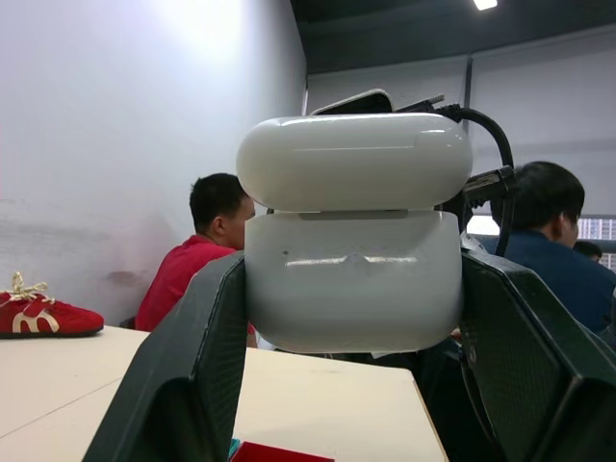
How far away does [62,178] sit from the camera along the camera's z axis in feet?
2.836

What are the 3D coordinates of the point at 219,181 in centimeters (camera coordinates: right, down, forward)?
(-24.9, -14.8, 109.7)

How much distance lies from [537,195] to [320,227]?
1.050 meters

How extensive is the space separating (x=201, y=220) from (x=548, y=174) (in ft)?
3.085

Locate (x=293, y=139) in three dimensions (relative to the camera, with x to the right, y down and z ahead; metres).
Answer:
(-0.003, -0.021, 0.084)

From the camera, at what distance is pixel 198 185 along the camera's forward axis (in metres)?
1.097

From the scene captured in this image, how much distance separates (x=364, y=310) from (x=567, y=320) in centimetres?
3.8

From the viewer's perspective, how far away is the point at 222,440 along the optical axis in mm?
70

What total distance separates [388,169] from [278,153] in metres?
0.024

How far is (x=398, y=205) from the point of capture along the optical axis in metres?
0.088

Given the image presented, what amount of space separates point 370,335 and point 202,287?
39 mm

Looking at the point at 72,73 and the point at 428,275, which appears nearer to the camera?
the point at 428,275

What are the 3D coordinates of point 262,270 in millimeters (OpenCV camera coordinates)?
(-10, 9, 90)

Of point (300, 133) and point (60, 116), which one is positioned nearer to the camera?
point (300, 133)

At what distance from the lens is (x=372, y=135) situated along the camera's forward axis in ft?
0.270

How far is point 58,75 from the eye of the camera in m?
0.848

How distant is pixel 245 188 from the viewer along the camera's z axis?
0.301ft

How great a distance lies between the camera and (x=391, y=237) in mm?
89

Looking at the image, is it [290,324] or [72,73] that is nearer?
[290,324]

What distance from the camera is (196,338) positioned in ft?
0.211
